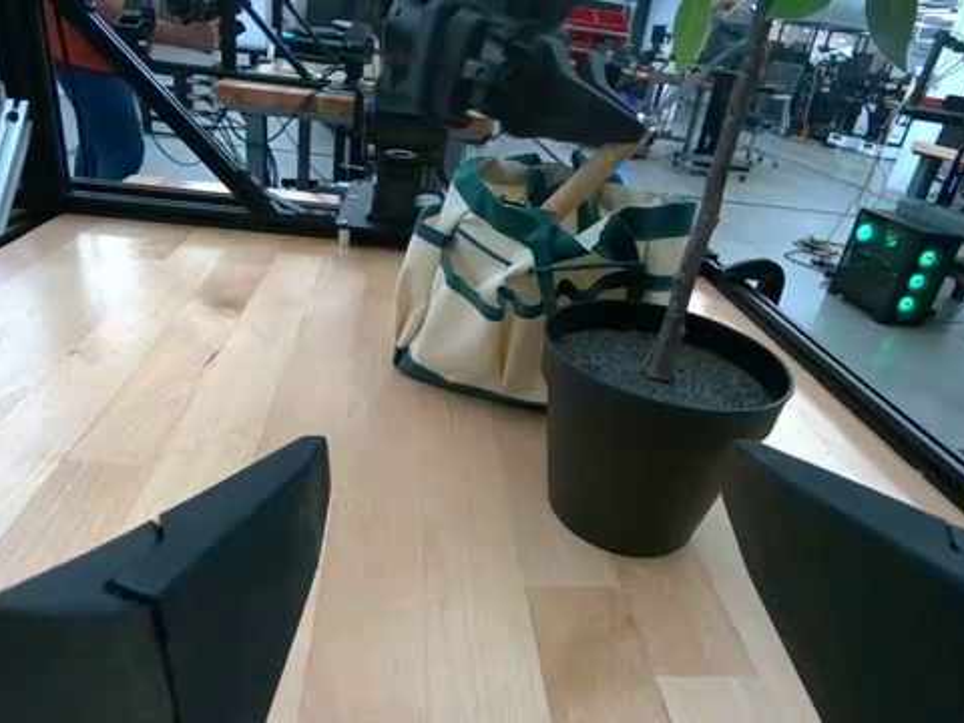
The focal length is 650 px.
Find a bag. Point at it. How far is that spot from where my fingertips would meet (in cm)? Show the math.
Where the fingertips would meet: pixel (536, 470), depth ≈ 10.9 cm
Bag: pixel (501, 264), depth ≈ 37.7 cm
Forward = object depth - fingertip depth = 37.7 - 10.9 = 26.8 cm
Right of the fingertips ≈ 0.5 cm
Down from the fingertips ≈ -7.3 cm
Distance = sqrt(forward^2 + right^2 + down^2) = sqrt(26.8^2 + 0.5^2 + (-7.3)^2) = 27.8 cm
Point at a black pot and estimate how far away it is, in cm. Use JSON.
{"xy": [639, 450], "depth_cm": 28.6}
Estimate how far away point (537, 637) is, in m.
0.271
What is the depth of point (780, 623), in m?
0.091
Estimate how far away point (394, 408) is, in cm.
41.5
